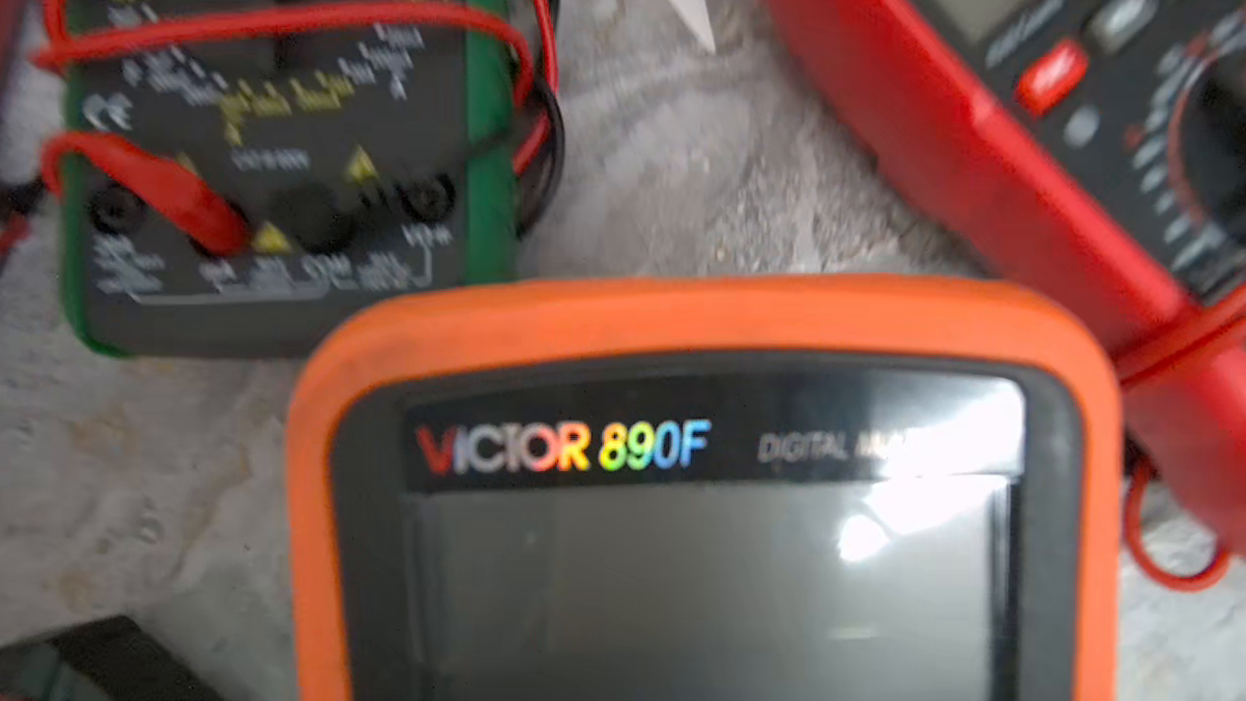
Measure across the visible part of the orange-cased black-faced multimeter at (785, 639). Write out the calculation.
Actual size ≈ 7.0 cm
Edge pixels: (297, 639), (1113, 639)
Size in the image = 1113 - 297 = 816 px
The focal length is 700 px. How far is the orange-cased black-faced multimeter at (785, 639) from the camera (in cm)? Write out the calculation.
Distance from the camera = focal length × actual size / size in the image = 700 × 7.0 / 816 = 6.0 cm
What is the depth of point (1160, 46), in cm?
11.7
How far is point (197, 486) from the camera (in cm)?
16.0
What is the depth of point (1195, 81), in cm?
11.6
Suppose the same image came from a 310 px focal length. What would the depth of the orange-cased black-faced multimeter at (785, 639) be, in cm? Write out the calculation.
Distance from the camera = focal length × actual size / size in the image = 310 × 7.0 / 816 = 2.7 cm
